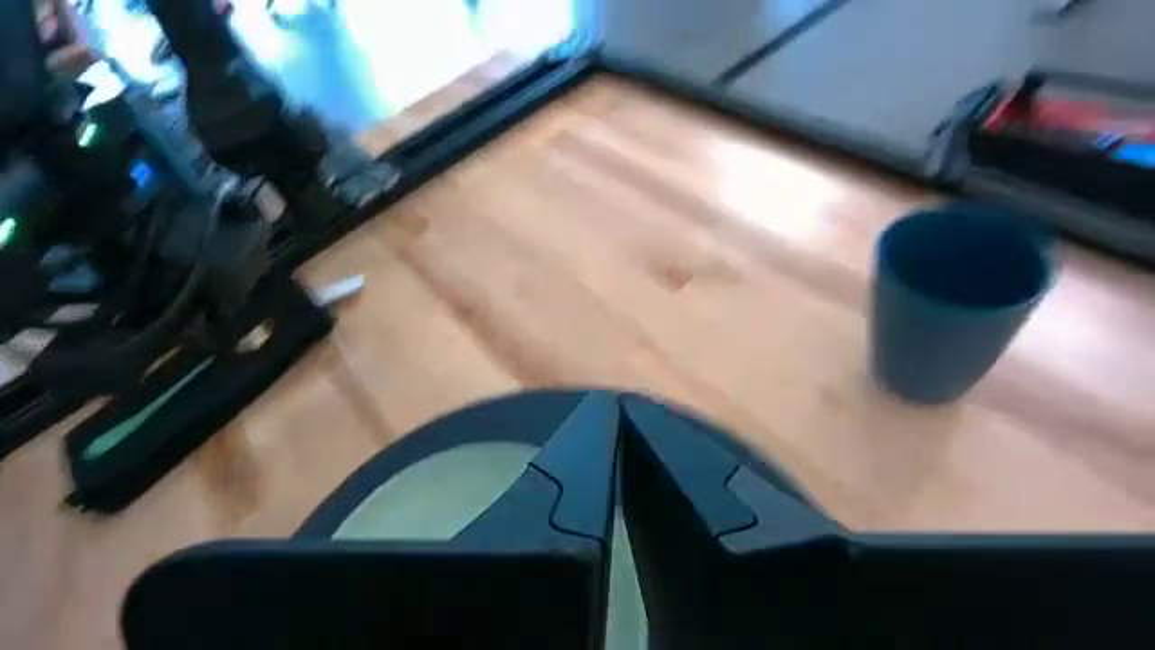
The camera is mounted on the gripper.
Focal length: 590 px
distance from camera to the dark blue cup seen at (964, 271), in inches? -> I'd say 13.1 inches.
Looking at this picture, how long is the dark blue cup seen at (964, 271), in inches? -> About 4.5 inches, I think.
